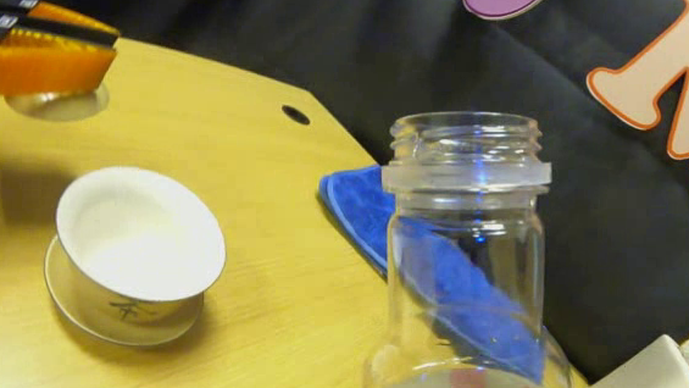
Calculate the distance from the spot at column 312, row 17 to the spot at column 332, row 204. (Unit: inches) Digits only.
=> 25.8
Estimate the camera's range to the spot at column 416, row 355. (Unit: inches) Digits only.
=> 3.5
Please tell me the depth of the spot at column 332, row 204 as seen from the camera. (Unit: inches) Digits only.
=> 16.2
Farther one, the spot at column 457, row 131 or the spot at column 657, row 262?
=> spot at column 657, row 262
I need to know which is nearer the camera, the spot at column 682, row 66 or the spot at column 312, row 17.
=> spot at column 682, row 66
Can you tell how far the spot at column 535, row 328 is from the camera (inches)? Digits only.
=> 3.3
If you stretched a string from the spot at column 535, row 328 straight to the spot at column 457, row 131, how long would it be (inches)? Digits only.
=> 2.4
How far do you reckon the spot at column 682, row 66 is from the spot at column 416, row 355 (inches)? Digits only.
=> 22.6
